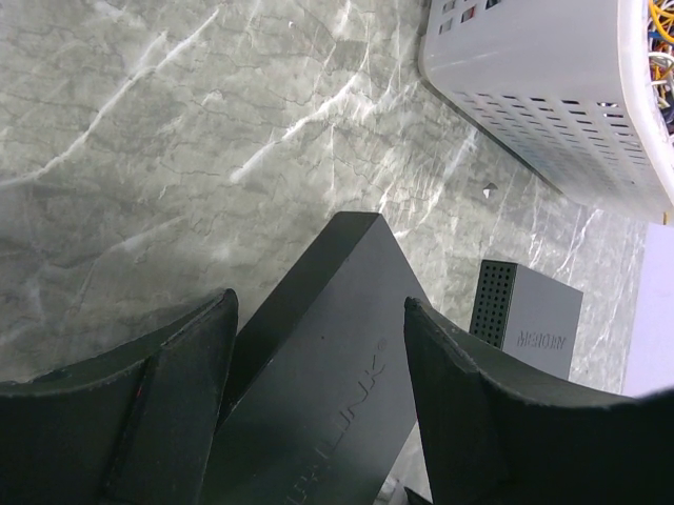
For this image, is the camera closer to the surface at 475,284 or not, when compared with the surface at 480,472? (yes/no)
no
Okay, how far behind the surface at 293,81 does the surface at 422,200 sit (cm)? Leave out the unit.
6.9
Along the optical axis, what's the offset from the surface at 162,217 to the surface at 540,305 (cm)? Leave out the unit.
17.2
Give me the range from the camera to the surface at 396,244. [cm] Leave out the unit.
18.1
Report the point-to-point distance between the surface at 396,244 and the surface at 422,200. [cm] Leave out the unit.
6.2
